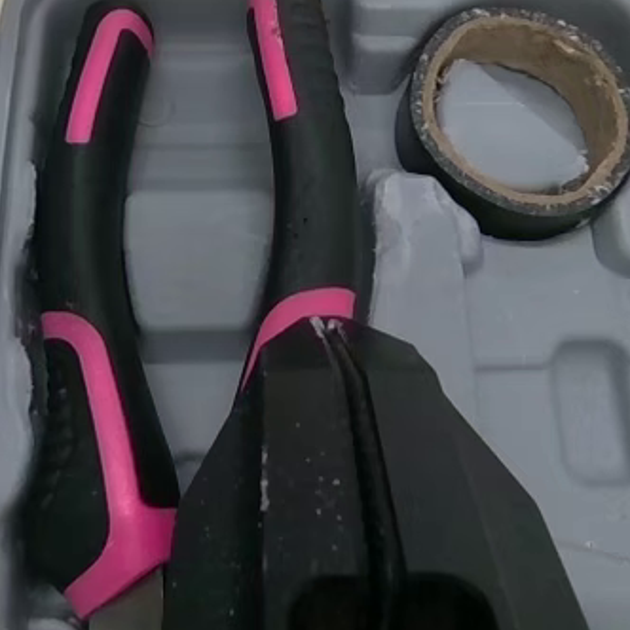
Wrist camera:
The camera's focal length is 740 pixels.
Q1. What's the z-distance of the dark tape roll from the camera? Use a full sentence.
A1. From where the picture was taken, the dark tape roll is about 13.4cm away.

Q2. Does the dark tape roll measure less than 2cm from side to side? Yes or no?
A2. No.

